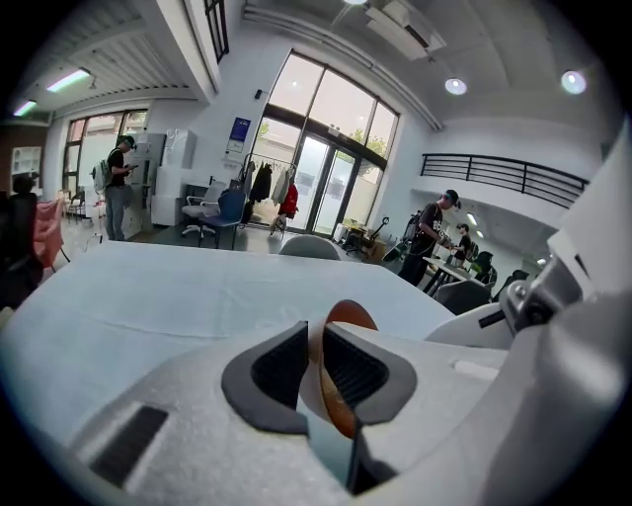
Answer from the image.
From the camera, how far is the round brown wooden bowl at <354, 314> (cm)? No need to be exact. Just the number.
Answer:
15
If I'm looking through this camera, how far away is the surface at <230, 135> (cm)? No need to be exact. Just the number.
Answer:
225
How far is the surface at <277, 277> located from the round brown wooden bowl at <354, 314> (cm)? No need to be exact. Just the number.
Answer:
29
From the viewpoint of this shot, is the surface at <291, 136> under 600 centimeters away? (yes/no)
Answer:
Yes.
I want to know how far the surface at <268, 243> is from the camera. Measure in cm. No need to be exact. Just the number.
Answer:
273
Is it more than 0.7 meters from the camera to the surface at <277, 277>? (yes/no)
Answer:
No.
